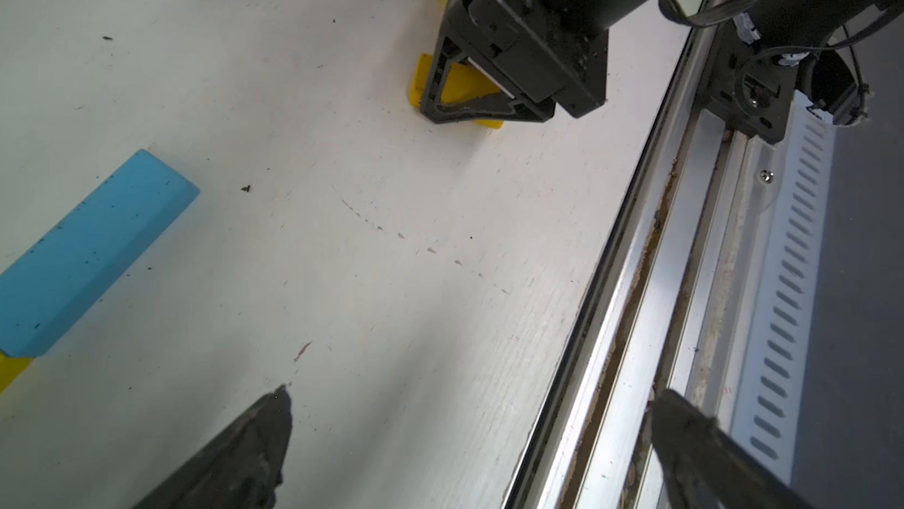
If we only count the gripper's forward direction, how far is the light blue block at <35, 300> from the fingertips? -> 5.5 centimeters
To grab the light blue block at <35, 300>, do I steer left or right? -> left
